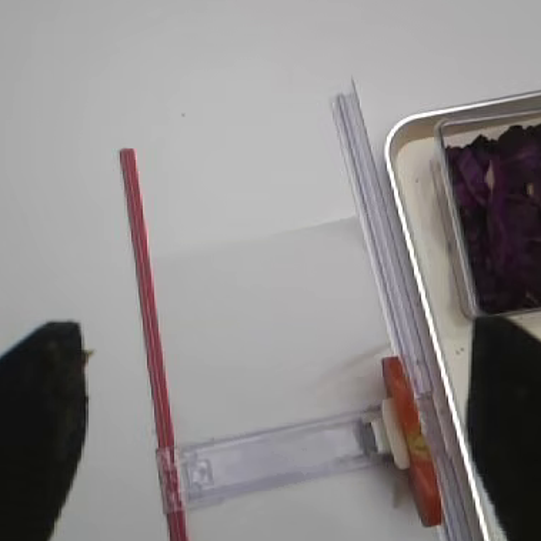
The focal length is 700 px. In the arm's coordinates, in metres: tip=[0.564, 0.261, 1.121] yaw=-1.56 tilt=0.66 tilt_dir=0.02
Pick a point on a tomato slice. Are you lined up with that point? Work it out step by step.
Tomato slice: pixel (421, 476)
Where the gripper would land if it went straight down: (275, 402)
Error right in the picture ≈ 0.082 m
Error up in the picture ≈ -0.040 m
Picture right, in the arm's axes = (cos(yaw), sin(yaw)) = (cos(-1.56), sin(-1.56)) = (0.011, -1.000)
Picture up, in the arm's axes = (-sin(yaw), cos(yaw)) = (1.000, 0.011)
Move = error right × picture right + error up × picture up = 0.082 × (0.011, -1.000) + (-0.040) × (1.000, 0.011) = (-0.039, -0.082) m
Goal = tip + move = (0.564, 0.261) + (-0.039, -0.082) = (0.525, 0.179) m
Length of the move = √((-0.039)² + (-0.082)²) = 0.091 m
Lined up (within 0.02 m)? 0.091 ≥ 0.02, so no
